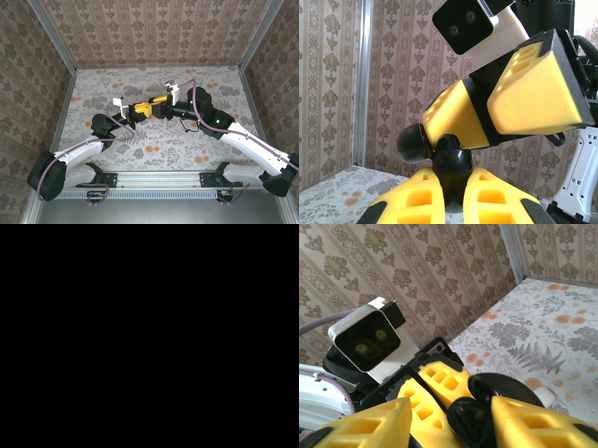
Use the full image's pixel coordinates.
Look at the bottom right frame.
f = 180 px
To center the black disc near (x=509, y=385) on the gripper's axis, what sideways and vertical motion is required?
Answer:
28 millimeters to the right, 11 millimeters up
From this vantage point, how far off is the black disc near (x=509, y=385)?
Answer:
90 millimeters
